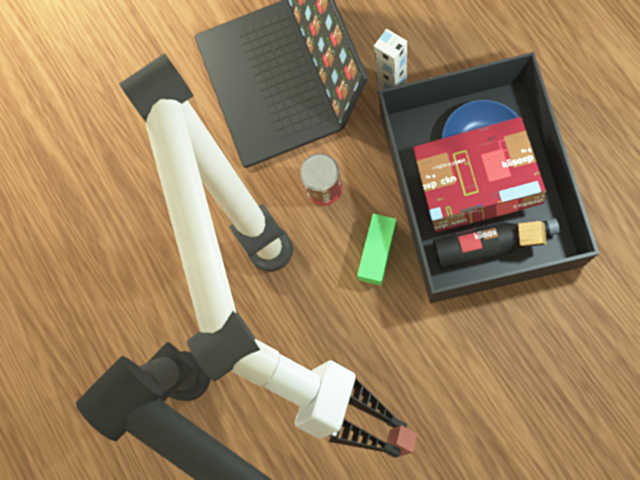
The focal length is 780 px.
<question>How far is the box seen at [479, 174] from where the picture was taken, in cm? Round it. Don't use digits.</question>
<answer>One hundred forty-three centimetres.</answer>
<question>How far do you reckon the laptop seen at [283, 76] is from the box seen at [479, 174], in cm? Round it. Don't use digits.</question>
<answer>Forty-seven centimetres.</answer>
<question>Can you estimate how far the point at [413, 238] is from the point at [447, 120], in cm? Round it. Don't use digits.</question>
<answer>Twenty-four centimetres.</answer>
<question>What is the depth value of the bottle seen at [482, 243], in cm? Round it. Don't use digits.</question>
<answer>One hundred forty-six centimetres.</answer>
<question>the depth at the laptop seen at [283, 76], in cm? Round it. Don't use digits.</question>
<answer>One hundred sixty-three centimetres.</answer>
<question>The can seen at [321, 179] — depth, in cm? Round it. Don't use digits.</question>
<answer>One hundred forty-seven centimetres.</answer>
